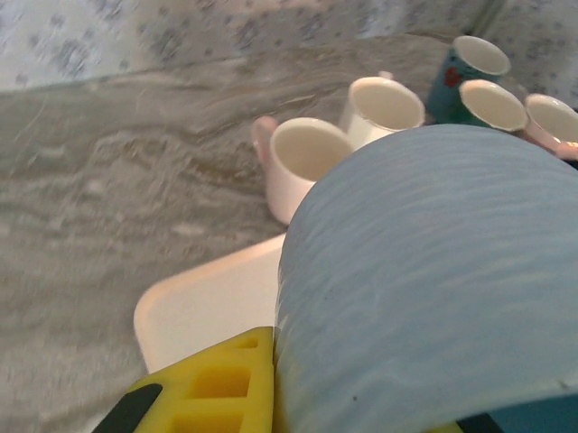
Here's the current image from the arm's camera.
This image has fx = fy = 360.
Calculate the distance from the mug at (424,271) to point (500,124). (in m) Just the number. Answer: 0.410
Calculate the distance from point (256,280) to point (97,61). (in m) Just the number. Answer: 0.344
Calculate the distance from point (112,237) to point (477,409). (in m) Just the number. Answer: 0.368
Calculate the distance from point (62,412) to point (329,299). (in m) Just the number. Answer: 0.305
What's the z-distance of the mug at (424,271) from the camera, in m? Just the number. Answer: 0.059
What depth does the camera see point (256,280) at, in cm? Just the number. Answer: 35.5
